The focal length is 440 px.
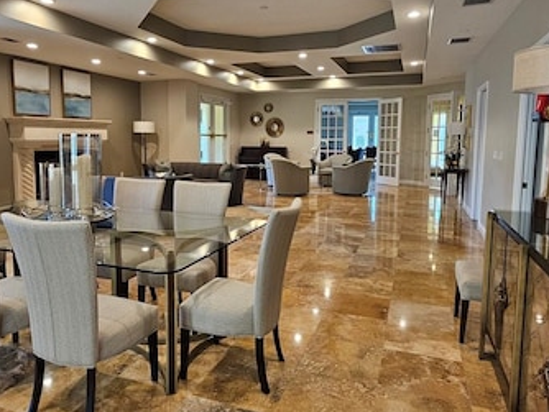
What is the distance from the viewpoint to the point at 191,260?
86.6 inches

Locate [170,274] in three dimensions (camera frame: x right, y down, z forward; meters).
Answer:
(-0.51, 0.33, 2.10)

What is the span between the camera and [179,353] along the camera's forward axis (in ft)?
8.41

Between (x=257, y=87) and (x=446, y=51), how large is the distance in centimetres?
565

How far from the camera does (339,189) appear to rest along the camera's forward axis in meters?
9.33

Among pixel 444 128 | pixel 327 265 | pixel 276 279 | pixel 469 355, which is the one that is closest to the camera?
pixel 276 279

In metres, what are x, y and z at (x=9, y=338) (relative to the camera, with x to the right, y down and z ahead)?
(-1.75, 0.86, 2.80)

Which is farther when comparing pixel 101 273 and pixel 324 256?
pixel 324 256

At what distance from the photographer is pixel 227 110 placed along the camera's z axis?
39.8ft

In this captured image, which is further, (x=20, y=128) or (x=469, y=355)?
(x=20, y=128)

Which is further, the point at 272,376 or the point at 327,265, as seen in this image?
the point at 327,265

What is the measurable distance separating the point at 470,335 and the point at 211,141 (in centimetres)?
928

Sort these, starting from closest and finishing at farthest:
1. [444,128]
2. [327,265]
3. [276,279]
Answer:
[276,279], [327,265], [444,128]

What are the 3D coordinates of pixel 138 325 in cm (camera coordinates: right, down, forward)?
(-68, 59, 216)

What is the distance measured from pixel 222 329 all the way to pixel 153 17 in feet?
17.7

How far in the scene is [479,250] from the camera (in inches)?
202

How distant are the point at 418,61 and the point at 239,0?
13.7ft

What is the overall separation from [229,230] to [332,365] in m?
1.00

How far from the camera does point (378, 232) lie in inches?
237

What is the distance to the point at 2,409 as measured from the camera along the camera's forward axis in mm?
2072

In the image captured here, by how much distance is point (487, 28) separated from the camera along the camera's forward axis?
5.14 meters

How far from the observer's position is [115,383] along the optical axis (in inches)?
91.5

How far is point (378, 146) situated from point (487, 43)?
5.67 meters
